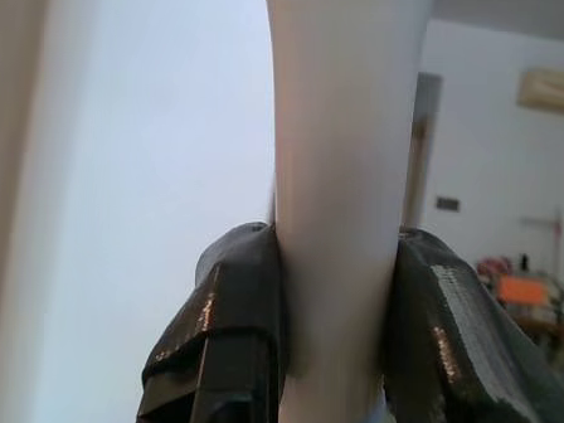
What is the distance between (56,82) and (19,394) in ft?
1.833

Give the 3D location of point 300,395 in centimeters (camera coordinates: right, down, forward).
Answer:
(0.3, 3.4, 9.4)

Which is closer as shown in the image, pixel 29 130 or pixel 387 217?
pixel 387 217

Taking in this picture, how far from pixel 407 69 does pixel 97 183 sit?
0.901m

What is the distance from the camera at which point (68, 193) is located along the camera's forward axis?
2.971ft

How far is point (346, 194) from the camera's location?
77 mm

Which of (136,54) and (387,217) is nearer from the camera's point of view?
(387,217)

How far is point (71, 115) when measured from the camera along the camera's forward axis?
0.895m

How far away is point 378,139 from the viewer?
0.074 m

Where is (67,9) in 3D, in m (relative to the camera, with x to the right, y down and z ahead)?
(-0.370, -0.349, 0.891)

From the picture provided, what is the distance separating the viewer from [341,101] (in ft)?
0.238

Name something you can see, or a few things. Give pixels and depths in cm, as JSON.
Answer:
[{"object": "white moulded grip", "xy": [339, 227], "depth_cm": 7.8}]

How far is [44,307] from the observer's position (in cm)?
92.2

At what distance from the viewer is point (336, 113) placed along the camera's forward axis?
0.240 feet

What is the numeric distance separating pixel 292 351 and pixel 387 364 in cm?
1.7

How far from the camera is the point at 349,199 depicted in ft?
0.253

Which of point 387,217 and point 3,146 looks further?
point 3,146

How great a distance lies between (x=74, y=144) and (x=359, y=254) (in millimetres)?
908
